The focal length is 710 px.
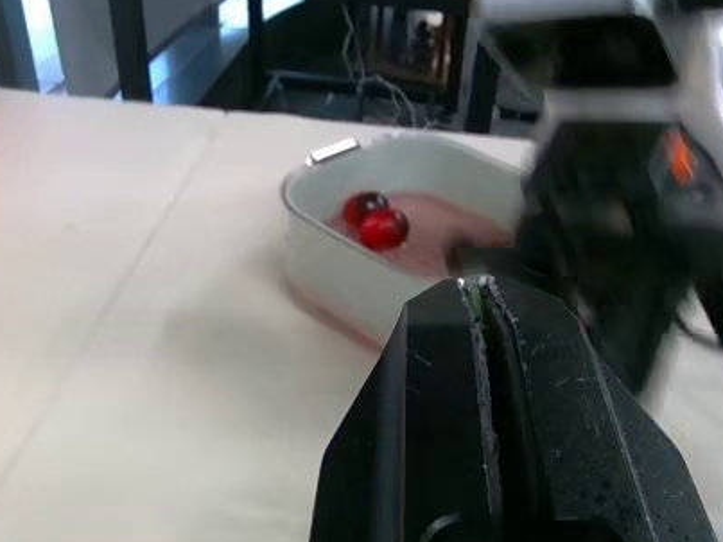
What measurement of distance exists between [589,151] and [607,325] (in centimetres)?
4.6

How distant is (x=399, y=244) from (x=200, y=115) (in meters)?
0.31

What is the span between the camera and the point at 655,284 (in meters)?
0.18

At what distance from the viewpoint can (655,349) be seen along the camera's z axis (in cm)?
18.4

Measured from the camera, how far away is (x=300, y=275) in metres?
0.43

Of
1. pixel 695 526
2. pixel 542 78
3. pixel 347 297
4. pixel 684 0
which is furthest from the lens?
pixel 347 297

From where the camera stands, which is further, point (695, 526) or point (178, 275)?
point (178, 275)

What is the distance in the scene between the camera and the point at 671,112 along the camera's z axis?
17.3 centimetres

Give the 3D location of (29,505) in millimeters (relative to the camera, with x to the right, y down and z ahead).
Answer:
(-146, 103, 329)

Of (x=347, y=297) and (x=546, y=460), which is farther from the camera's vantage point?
(x=347, y=297)

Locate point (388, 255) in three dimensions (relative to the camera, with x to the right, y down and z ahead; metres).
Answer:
(0.019, -0.010, 0.465)

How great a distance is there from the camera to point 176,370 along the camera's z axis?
0.40 metres

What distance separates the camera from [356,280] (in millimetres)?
395

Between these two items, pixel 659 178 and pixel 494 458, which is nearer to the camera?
pixel 494 458

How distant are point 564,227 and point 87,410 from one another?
0.926 feet

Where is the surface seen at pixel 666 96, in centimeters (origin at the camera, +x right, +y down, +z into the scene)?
(7.6, -4.3, 17.1)

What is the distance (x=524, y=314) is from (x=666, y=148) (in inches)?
4.84

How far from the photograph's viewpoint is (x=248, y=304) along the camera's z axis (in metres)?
0.45

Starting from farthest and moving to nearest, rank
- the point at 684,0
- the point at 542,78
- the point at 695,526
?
1. the point at 542,78
2. the point at 684,0
3. the point at 695,526

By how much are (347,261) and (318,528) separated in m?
0.33

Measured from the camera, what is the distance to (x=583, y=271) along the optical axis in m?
0.19

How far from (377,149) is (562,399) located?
0.44 meters

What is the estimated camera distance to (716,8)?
14.6 centimetres
